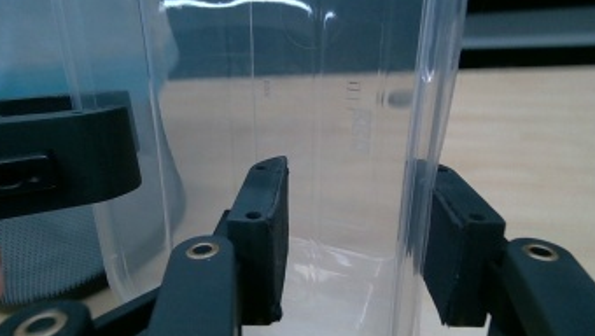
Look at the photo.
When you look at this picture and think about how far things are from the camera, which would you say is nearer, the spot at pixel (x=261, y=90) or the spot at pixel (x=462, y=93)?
spot at pixel (x=261, y=90)
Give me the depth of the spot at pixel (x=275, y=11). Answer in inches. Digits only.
6.3
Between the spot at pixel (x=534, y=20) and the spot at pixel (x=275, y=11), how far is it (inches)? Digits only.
72.0
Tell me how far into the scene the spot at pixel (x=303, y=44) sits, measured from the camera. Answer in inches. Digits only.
6.3
